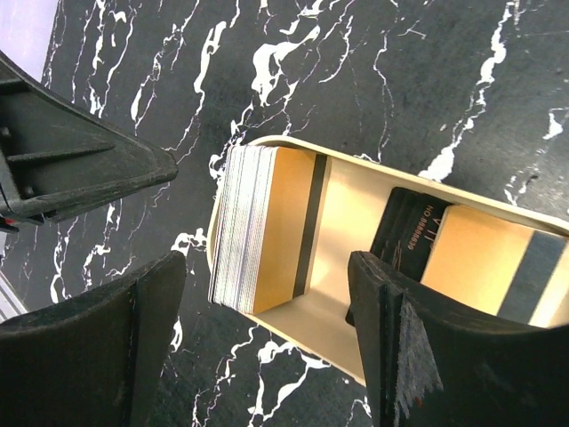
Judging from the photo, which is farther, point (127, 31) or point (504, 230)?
point (127, 31)

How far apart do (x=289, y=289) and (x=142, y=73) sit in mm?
217

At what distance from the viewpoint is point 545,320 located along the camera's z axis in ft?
0.497

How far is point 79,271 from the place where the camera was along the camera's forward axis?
13.80 inches

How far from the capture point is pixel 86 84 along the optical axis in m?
0.323

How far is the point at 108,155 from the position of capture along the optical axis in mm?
184

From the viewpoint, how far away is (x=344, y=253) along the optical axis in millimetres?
207

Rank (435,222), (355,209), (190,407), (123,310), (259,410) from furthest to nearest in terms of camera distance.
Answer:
(190,407) → (259,410) → (355,209) → (435,222) → (123,310)

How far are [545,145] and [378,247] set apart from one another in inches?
3.64

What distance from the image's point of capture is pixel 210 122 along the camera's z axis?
255 mm

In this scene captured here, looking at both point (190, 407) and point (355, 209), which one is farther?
point (190, 407)

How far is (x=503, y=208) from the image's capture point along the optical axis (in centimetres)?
13.5

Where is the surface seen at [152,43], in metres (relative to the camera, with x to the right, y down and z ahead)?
(-0.107, -0.140, 0.279)

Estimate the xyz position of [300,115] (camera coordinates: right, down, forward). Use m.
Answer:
(0.010, -0.064, 0.220)

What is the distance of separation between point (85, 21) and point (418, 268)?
35.4cm

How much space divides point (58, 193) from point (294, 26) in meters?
0.166

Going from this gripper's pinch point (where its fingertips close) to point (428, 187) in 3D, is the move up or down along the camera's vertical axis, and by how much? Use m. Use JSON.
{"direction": "up", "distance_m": 0.030}

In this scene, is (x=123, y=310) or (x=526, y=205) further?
(x=526, y=205)

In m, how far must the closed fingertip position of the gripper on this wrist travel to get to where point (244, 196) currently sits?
0.038

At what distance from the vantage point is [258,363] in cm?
25.0

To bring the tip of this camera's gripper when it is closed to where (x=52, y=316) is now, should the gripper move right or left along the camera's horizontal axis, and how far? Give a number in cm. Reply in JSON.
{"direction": "left", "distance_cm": 4.2}

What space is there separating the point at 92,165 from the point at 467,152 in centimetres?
19.2

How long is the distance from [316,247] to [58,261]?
11.96 inches

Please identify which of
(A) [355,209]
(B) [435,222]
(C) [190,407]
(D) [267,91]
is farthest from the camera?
(C) [190,407]

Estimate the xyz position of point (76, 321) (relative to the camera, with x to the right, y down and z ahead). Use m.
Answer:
(-0.043, 0.021, 0.070)

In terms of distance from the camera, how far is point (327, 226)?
0.211 metres

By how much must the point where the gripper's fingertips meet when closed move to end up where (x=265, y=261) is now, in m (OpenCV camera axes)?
(-0.002, 0.005, 0.026)
